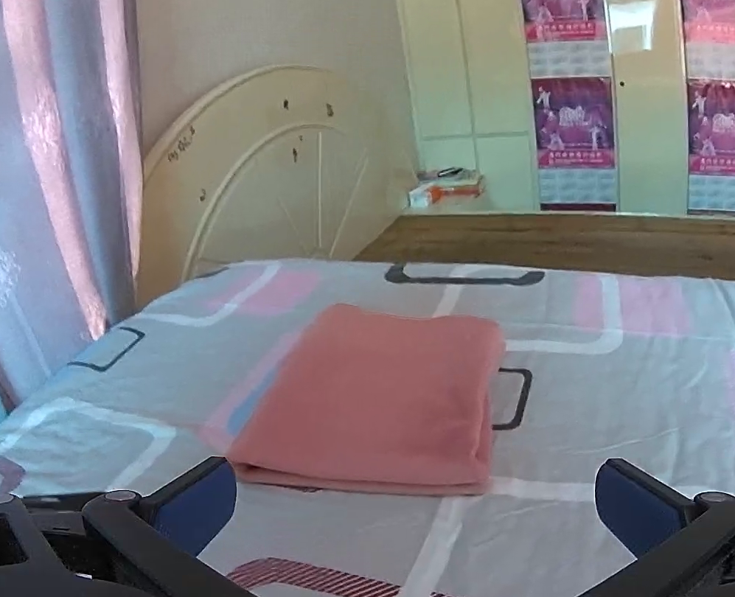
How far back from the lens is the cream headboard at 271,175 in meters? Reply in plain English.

The cream headboard at 271,175 is at a depth of 1.57 metres.

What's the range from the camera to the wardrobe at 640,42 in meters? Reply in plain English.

The z-distance from the camera to the wardrobe at 640,42 is 2.11 metres.

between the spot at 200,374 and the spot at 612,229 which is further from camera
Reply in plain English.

Between the spot at 200,374 and the spot at 612,229, the more distant from the lens is the spot at 612,229.

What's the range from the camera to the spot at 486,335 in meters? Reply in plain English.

Relative to the camera, the spot at 486,335 sits at a depth of 0.62 metres.

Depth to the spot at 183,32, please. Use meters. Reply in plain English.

From the viewpoint of this photo, the spot at 183,32 is 1.25 metres away.

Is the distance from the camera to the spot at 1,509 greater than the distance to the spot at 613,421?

no

